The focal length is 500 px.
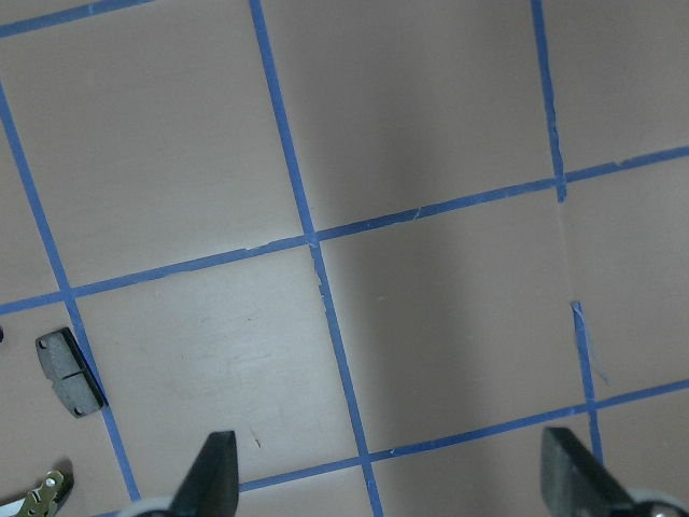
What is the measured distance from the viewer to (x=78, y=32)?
0.435 metres

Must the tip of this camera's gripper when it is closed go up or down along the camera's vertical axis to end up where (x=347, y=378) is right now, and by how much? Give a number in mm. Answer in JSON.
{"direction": "down", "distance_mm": 61}

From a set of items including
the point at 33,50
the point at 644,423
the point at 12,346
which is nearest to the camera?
the point at 33,50

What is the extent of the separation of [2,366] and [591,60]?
62.9cm

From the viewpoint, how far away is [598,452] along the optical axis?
527 millimetres

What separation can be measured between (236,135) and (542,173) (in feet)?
0.945

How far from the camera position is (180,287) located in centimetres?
47.7

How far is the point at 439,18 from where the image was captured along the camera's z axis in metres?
0.445

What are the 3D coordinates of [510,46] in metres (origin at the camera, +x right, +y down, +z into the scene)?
(0.148, -0.194, 0.452)

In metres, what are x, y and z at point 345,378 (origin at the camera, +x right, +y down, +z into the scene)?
(-0.002, 0.118, 0.500)

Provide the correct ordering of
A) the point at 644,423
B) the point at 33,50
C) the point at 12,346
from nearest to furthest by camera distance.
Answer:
1. the point at 33,50
2. the point at 12,346
3. the point at 644,423

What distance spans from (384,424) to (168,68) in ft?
1.305

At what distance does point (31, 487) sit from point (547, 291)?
557mm

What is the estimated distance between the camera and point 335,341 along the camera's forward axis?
0.493 meters

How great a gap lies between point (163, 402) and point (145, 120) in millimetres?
272

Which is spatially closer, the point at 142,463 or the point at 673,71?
the point at 673,71

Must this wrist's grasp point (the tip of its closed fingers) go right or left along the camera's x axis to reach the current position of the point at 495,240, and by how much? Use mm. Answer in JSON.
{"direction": "right", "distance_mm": 131}

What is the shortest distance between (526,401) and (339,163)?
12.10 inches

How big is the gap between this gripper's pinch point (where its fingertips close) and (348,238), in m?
0.326

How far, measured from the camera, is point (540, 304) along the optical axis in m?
0.496

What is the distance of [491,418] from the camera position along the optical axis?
51.5cm

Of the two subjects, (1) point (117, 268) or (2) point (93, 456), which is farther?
(2) point (93, 456)

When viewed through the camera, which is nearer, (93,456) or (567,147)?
(567,147)

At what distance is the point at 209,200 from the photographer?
1.523 feet

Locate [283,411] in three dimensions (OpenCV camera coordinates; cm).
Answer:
(-6.4, 15.3, 50.4)

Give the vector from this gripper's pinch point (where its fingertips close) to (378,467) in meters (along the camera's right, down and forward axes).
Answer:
(0.020, 0.158, 0.359)

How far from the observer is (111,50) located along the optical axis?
43.8cm
